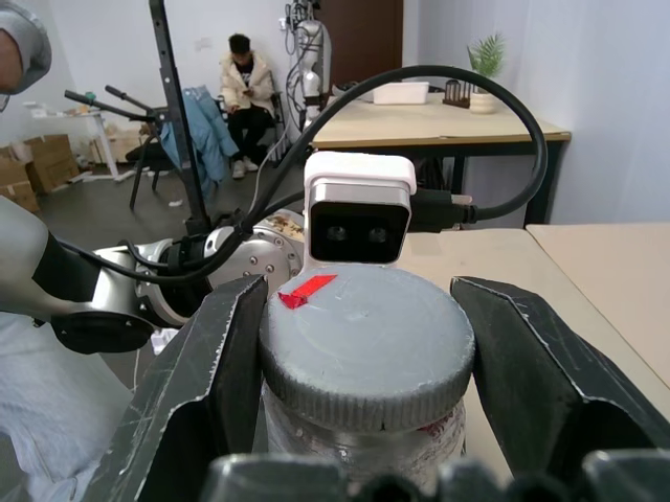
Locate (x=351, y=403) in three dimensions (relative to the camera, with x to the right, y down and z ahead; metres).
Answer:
(0.004, 0.027, 0.072)

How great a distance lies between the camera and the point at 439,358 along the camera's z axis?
0.081m

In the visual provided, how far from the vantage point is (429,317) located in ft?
0.302

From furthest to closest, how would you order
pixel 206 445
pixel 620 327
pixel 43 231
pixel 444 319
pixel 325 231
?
pixel 620 327, pixel 43 231, pixel 325 231, pixel 444 319, pixel 206 445

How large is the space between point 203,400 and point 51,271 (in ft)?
0.846

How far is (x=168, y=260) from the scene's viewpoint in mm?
281

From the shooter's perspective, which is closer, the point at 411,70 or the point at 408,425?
the point at 408,425

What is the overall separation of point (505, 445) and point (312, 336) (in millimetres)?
42

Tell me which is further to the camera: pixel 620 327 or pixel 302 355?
pixel 620 327

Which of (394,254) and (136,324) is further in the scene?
(136,324)

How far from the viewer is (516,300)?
0.076 metres

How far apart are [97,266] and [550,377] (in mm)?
299

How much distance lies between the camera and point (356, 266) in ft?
0.368

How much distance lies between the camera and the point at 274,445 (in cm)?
9.5

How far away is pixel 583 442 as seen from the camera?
0.202ft

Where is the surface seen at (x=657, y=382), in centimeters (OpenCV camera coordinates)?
(27.6, 11.0, 34.2)

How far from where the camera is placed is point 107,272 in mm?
290

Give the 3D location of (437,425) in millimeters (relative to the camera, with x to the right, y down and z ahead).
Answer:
(21, 35, 81)

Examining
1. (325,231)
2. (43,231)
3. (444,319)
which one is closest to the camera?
(444,319)

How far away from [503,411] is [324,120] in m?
0.165

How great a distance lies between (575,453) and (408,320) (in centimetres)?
3.8

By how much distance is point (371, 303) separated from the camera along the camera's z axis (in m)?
0.096
